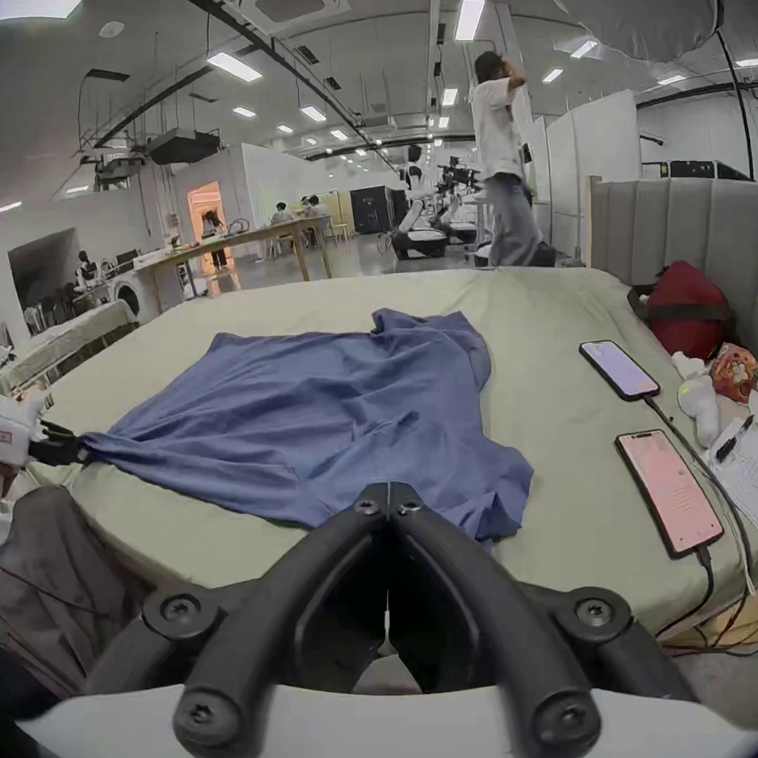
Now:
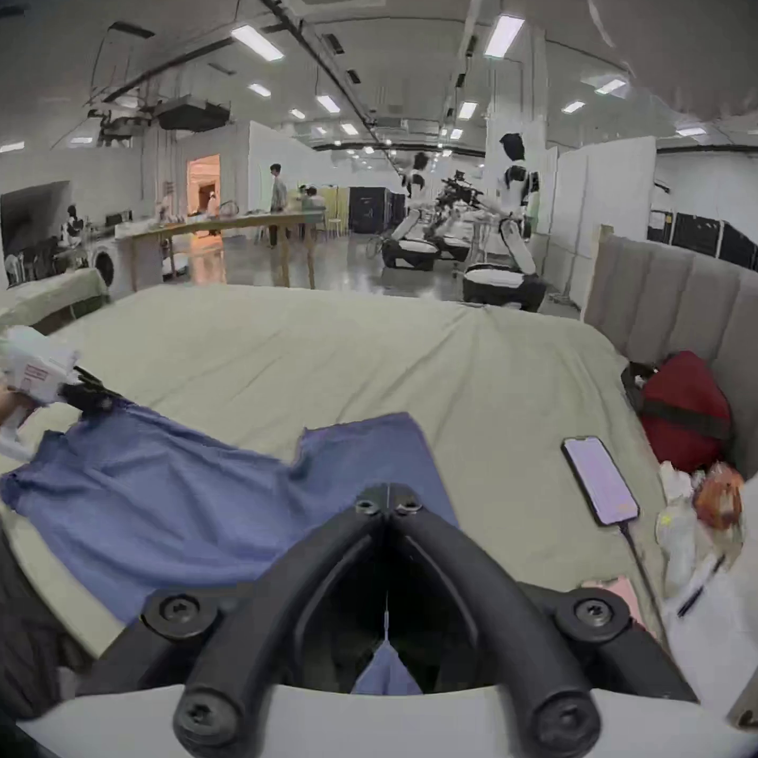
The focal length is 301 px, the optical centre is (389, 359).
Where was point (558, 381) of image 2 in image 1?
[570, 309]
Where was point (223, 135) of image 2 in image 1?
[217, 161]
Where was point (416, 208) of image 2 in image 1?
[418, 198]
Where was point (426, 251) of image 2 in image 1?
[435, 238]
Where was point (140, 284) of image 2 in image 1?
[165, 307]
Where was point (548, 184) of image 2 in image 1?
[541, 155]
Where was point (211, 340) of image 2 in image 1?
[256, 325]
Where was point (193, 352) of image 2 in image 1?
[243, 335]
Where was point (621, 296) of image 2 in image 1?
[617, 235]
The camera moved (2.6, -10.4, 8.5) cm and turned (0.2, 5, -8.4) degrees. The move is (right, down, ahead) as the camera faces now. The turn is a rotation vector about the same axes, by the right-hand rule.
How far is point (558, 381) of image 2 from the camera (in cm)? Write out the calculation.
Match in image 1: (570, 309)
Lens distortion: too large to triangulate
Estimated depth ≈ 58.3 cm
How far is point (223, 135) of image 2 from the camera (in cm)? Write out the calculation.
Match in image 1: (217, 161)
Lens distortion: too large to triangulate
Estimated depth ≈ 511.0 cm
